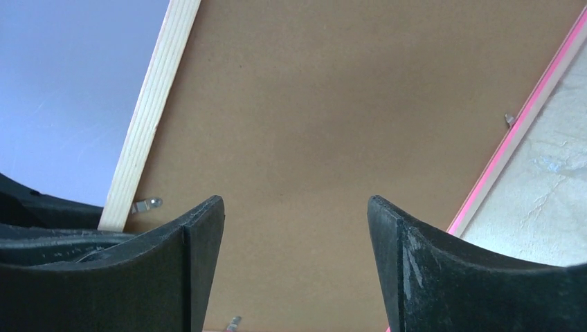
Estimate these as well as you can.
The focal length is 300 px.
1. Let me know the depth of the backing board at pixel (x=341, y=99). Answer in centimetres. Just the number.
23.8
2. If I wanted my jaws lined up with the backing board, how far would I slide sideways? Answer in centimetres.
right 3.5
